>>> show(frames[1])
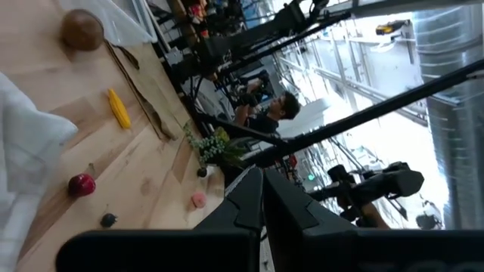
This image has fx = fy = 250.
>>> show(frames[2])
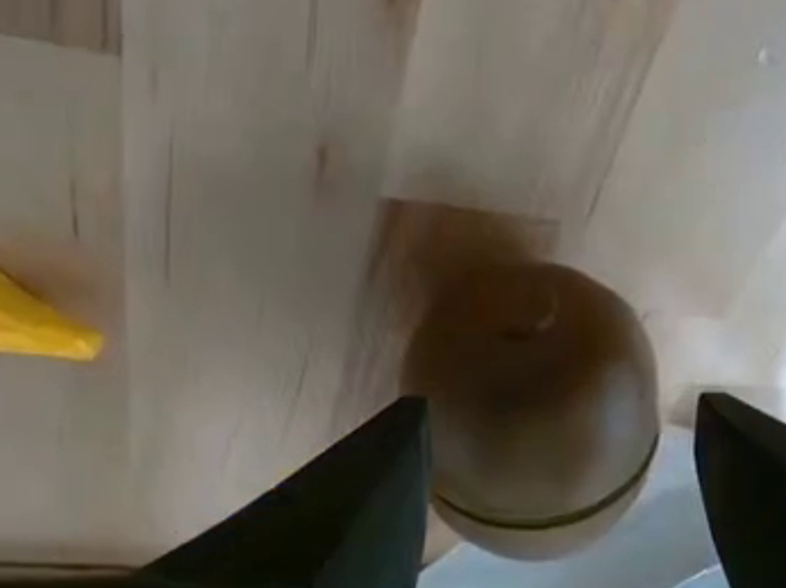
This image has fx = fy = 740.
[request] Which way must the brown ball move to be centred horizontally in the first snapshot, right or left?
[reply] right
